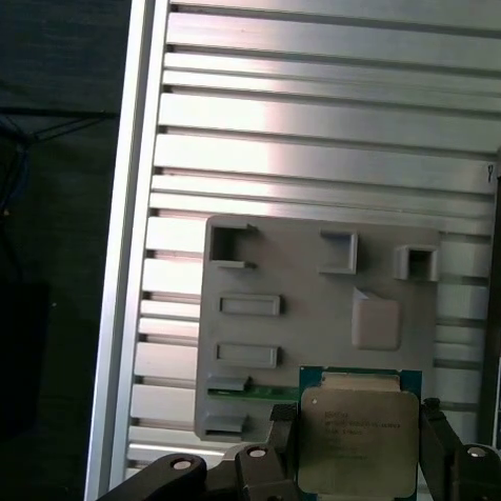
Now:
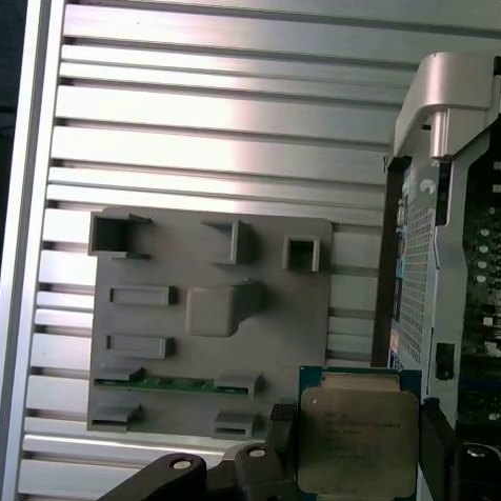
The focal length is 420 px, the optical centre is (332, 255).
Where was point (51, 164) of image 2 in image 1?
[153, 172]
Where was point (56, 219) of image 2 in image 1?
[158, 227]
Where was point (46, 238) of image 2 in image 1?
[149, 246]
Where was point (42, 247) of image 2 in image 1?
[145, 256]
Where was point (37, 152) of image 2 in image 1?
[140, 159]
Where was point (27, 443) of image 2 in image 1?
[132, 452]
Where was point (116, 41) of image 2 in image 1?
[219, 49]
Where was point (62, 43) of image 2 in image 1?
[165, 51]
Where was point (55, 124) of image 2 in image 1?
[158, 132]
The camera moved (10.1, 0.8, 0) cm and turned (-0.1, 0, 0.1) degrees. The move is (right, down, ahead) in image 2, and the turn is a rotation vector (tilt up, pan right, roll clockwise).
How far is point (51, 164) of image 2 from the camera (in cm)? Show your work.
In image 1: (153, 172)
Lens distortion: too large to triangulate
Estimated depth: about 40.1 cm
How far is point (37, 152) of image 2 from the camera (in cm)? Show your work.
In image 1: (140, 159)
Lens distortion: too large to triangulate
Estimated depth: about 40.0 cm
